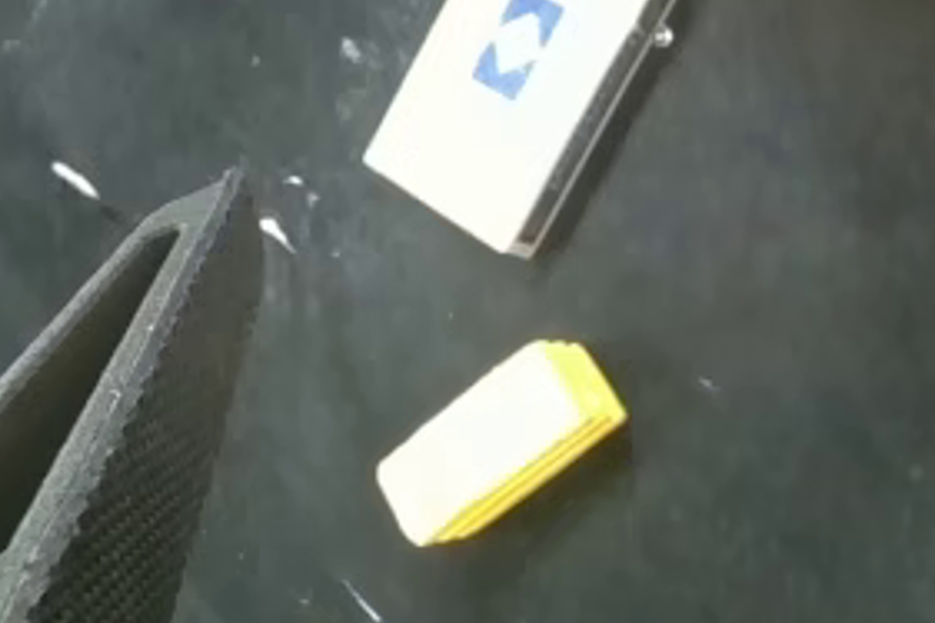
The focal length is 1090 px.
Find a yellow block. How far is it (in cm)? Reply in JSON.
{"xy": [537, 414], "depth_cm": 29.8}
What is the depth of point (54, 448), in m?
0.091
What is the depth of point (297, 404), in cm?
37.0
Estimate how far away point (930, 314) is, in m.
0.285
